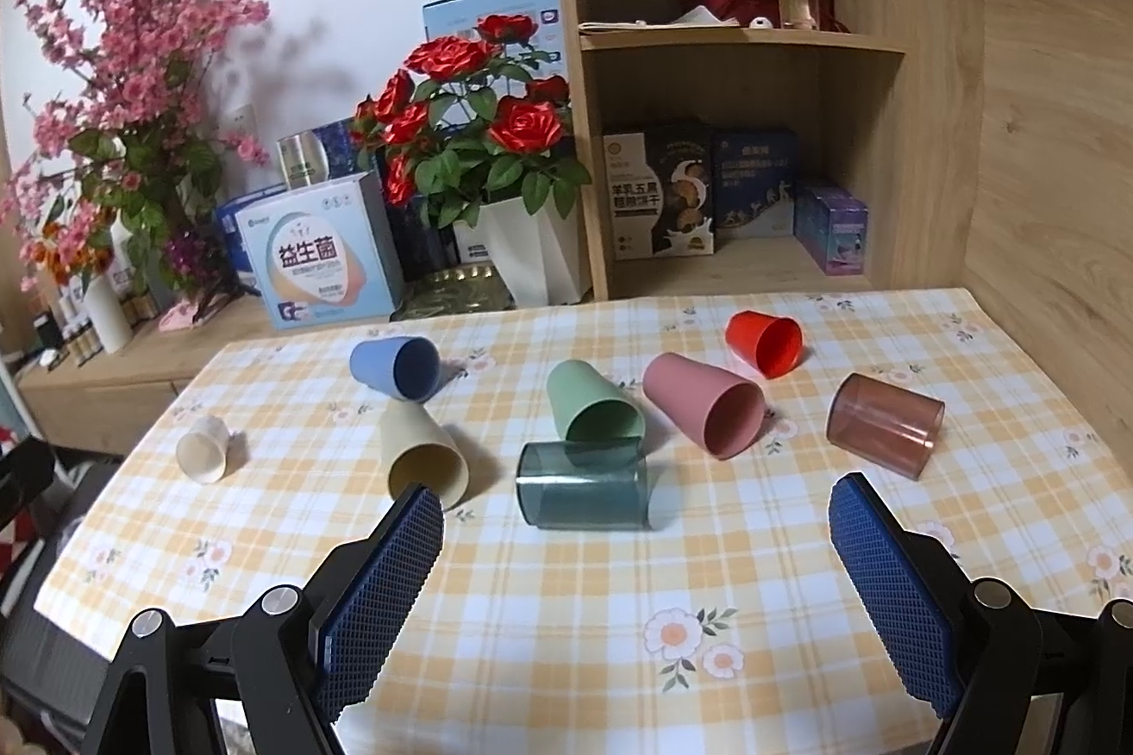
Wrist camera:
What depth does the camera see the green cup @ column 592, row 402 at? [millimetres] 421 millimetres
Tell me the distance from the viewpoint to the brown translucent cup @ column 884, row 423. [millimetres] 401 millimetres
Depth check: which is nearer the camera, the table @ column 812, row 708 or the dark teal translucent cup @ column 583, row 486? the table
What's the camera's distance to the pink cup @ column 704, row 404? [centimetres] 42.4 centimetres
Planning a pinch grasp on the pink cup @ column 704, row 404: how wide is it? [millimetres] 65 millimetres
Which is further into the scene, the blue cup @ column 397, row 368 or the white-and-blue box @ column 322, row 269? the white-and-blue box
